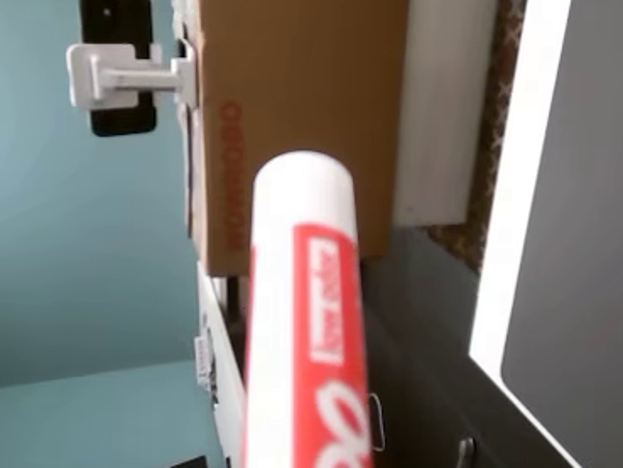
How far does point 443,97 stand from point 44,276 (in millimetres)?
2589

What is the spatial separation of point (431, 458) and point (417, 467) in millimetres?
186

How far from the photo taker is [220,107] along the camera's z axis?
784 mm

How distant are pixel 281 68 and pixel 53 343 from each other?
109.34 inches

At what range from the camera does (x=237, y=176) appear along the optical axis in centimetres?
81.9

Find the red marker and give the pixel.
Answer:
(311,369)

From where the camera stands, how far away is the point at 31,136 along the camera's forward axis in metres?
2.705

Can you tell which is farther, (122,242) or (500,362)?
(122,242)

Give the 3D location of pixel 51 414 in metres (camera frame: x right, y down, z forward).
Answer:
(-1.303, 0.906, 2.991)

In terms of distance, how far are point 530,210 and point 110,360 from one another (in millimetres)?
3172

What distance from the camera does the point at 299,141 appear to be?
0.844 meters

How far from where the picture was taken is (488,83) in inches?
38.01

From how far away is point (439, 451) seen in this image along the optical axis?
8.440ft

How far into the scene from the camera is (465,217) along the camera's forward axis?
1028mm

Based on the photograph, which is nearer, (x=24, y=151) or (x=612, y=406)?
(x=612, y=406)

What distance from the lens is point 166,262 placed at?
315.8cm

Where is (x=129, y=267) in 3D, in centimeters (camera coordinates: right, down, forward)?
(-95.6, 17.7, 309.7)

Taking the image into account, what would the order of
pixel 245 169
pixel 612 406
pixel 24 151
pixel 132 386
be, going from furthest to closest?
pixel 132 386
pixel 24 151
pixel 245 169
pixel 612 406
